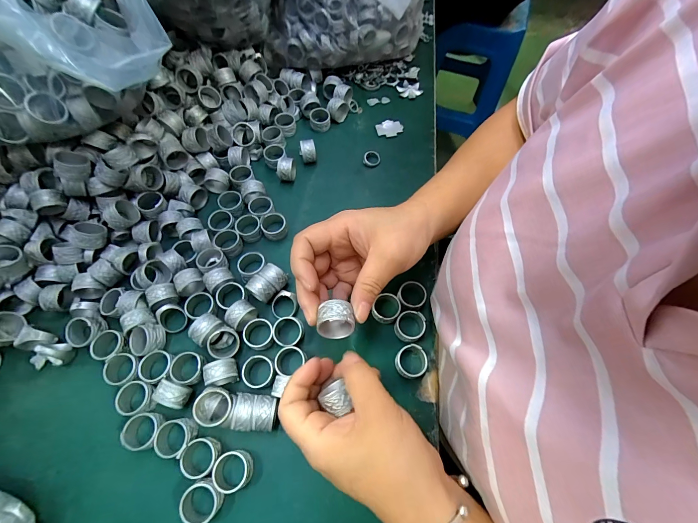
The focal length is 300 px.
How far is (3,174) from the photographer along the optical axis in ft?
0.955

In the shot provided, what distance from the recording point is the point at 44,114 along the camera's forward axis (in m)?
0.280

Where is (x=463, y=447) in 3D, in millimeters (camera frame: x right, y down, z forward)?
(75, 122, 200)

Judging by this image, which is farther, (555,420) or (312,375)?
(312,375)

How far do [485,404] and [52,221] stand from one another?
43.6cm

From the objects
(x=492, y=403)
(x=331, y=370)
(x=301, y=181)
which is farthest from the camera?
(x=301, y=181)

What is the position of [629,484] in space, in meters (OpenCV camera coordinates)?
(0.107, 0.085, 0.116)

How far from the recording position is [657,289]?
0.373ft

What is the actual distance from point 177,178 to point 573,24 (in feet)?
6.562

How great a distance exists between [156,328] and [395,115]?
1.280 feet

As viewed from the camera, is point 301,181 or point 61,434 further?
point 301,181

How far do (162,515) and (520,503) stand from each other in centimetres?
25.8

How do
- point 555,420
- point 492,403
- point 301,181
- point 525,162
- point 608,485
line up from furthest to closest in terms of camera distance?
point 301,181
point 525,162
point 492,403
point 555,420
point 608,485

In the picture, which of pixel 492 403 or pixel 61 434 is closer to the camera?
pixel 492 403

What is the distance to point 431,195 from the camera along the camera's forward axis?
0.855 ft

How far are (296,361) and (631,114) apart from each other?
0.290 m

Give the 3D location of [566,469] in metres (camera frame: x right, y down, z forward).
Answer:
(0.095, 0.091, 0.133)

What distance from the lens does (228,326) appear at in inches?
11.26

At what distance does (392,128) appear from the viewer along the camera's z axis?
0.414m

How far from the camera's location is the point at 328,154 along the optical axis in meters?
0.401

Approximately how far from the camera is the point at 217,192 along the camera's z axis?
37.4 centimetres

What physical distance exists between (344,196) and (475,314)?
0.226 meters

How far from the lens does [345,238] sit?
0.232 meters
